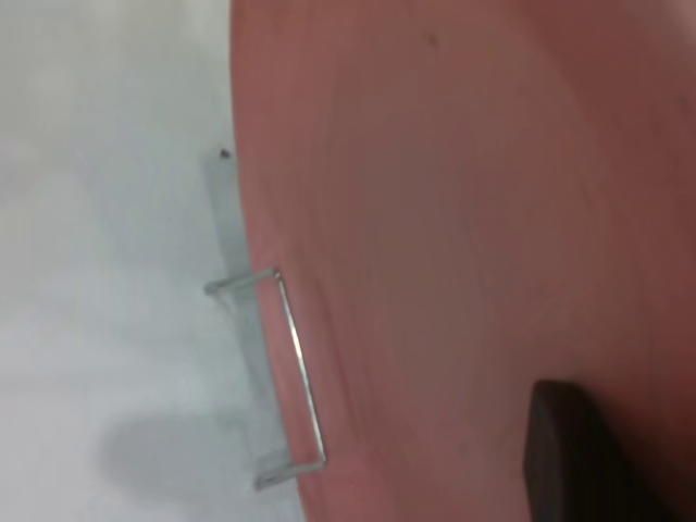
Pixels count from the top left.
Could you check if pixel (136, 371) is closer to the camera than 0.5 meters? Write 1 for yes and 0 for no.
1
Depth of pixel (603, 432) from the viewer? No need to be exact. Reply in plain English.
The camera sees pixel (603, 432) at a depth of 10 centimeters.
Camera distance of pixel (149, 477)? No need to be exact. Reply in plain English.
Pixel (149, 477) lies at roughly 27 centimeters from the camera.
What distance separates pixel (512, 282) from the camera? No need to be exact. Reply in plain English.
In this image, the depth of pixel (512, 282) is roughly 15 centimeters.
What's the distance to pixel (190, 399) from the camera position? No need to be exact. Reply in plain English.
Seen from the camera, pixel (190, 399) lies at a depth of 28 centimeters.
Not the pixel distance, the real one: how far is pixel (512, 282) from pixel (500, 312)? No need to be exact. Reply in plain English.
The segment joining pixel (512, 282) and pixel (500, 312) has a length of 1 centimeter.
